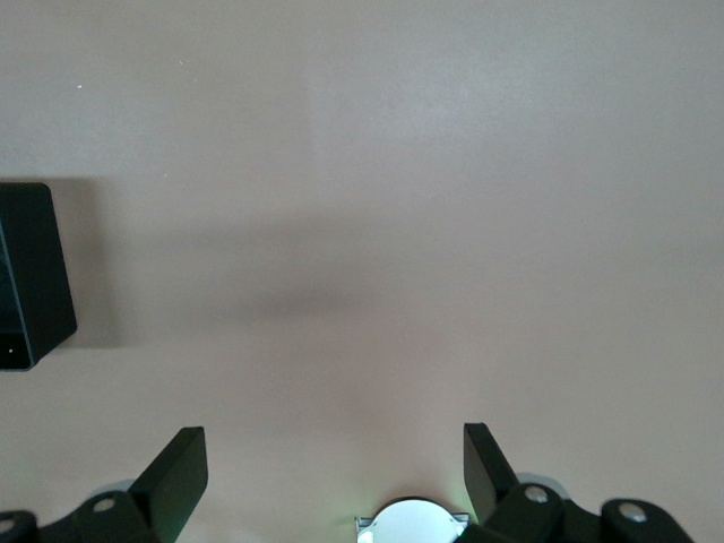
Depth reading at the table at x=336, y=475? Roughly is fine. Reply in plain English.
The depth is 0.71 metres.
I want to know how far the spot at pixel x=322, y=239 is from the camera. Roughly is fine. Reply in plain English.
That's 0.61 metres.
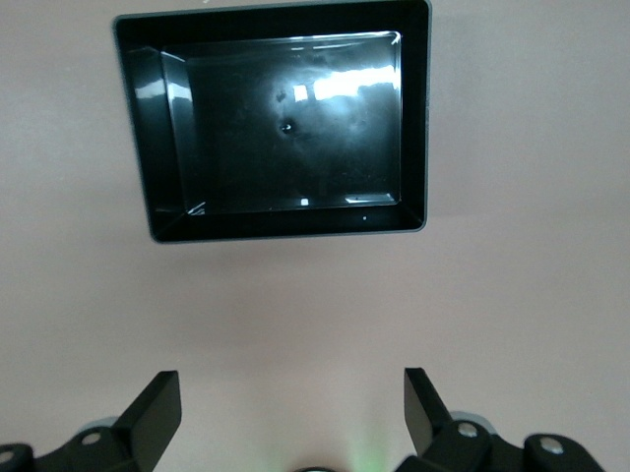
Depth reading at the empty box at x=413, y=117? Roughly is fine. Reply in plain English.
The depth is 0.45 metres.
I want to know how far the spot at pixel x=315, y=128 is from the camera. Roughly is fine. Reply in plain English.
That's 0.50 metres.
